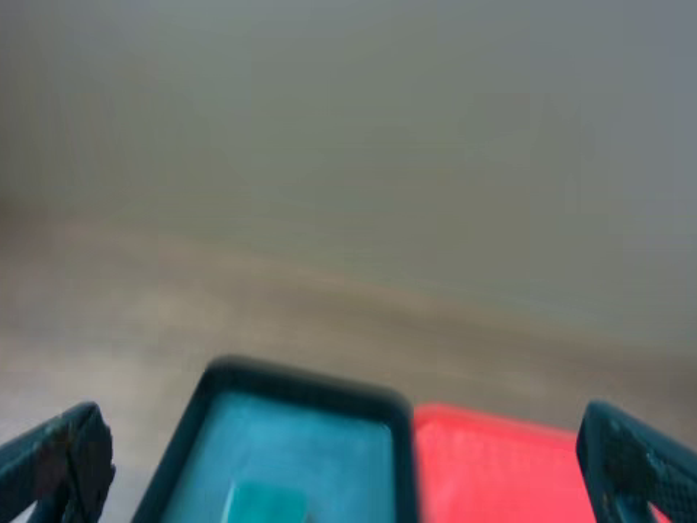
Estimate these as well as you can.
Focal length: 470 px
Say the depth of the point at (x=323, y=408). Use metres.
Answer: ~0.437 m
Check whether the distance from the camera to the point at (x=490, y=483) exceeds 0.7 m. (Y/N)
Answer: N
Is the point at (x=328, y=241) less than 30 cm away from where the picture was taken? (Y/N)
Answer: N
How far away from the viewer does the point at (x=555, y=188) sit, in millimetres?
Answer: ~618 mm
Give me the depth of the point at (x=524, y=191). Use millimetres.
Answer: ~623 mm
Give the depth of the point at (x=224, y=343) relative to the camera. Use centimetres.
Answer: ~49.9 cm
